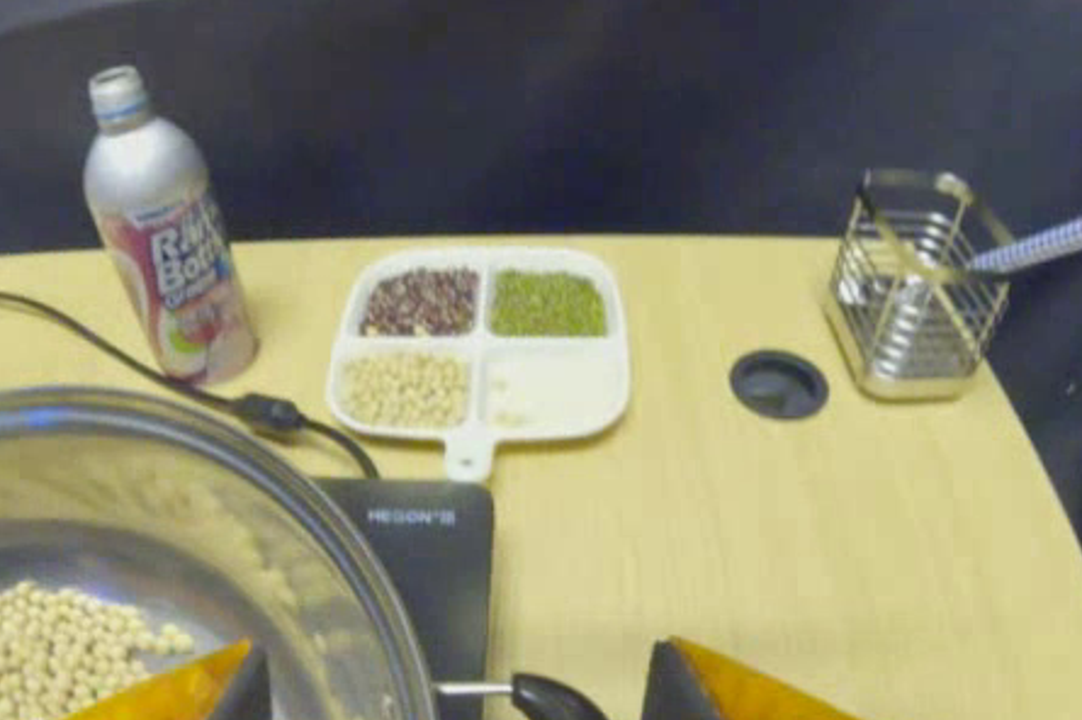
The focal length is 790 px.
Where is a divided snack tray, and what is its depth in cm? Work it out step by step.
Position in the image: (550, 383)
Edges: (329, 363), (628, 363)
Span in the image = 628 - 329 = 299 px
Real span ≈ 16.3 cm
Distance = focal length × real span / span in the image = 790 × 16.3 / 299 = 43.1 cm
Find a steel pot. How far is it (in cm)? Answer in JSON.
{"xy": [96, 492], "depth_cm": 25.8}
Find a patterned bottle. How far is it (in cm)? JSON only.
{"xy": [139, 176], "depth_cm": 35.7}
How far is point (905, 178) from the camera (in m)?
0.377
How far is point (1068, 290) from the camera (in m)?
0.638
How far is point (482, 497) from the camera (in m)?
0.309
